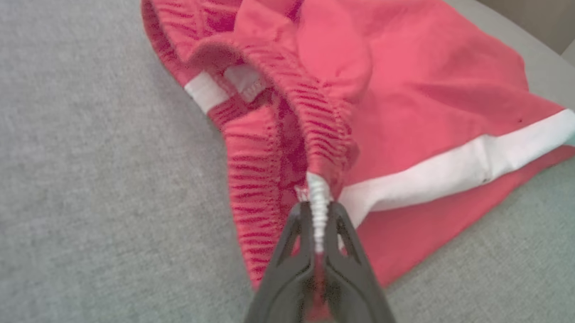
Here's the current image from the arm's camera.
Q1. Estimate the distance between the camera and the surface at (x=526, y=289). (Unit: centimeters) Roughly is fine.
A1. Roughly 17 cm from the viewpoint.

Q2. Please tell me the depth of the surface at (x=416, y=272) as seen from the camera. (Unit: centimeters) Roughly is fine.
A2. Somewhere near 15 cm.

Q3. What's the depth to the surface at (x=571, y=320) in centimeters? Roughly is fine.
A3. 17 cm.

